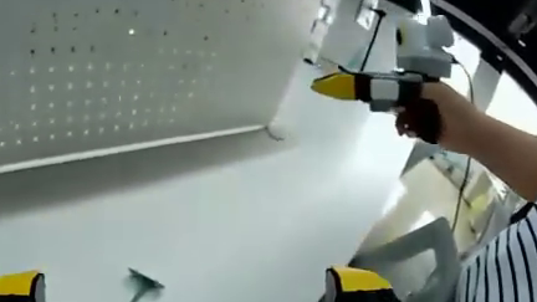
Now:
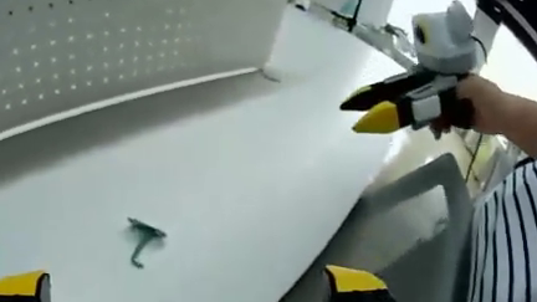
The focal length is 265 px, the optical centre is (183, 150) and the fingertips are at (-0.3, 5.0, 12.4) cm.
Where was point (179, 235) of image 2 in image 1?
[175, 287]
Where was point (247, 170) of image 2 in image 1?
[246, 229]
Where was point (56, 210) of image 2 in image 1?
[58, 251]
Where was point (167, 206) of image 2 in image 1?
[166, 259]
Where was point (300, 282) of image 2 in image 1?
out of view
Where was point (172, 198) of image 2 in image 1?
[171, 252]
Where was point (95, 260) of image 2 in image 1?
out of view
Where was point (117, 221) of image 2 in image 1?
[117, 270]
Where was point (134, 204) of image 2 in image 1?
[135, 254]
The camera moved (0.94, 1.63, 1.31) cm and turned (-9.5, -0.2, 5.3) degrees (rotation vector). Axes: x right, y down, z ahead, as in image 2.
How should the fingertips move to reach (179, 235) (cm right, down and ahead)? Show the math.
Match in image 1: (175, 287)
Lens distortion: too large to triangulate
Estimated depth ≈ 27.8 cm
Right of the camera ≈ -0.4 cm
Down from the camera ≈ 9.3 cm
From the fingertips = (right, down, depth) - fingertips = (-0.4, 9.3, 27.8) - (-0.3, 5.0, 12.4) = (-0.1, 4.3, 15.4) cm
Between the fingers? no
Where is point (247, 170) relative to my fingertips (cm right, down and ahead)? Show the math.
Match in image 1: (246, 229)
Lens distortion: small
Corrected for the turn = (246, 229) rotated by (9.5, 0.2, -5.3) degrees = (250, 177)
Disparity in y = 177 - 170 = 7 px, too small to triangulate
Estimated depth ≈ 36.6 cm
Right of the camera ≈ 9.2 cm
Down from the camera ≈ 2.9 cm
From the fingertips = (right, down, depth) - fingertips = (9.2, 2.9, 36.6) - (-0.3, 5.0, 12.4) = (9.5, -2.1, 24.2) cm
Between the fingers? no
